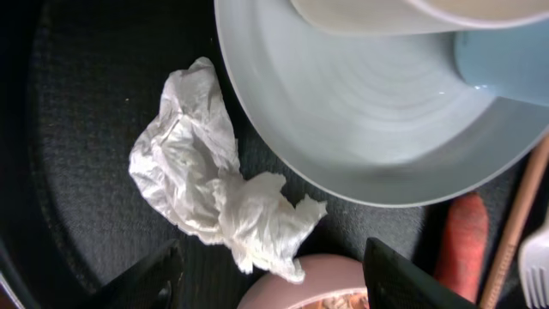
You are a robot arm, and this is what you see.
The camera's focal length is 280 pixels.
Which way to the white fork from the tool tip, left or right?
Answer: Right
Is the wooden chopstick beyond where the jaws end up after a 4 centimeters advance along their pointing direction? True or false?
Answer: True
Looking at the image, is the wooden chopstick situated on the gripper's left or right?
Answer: Right
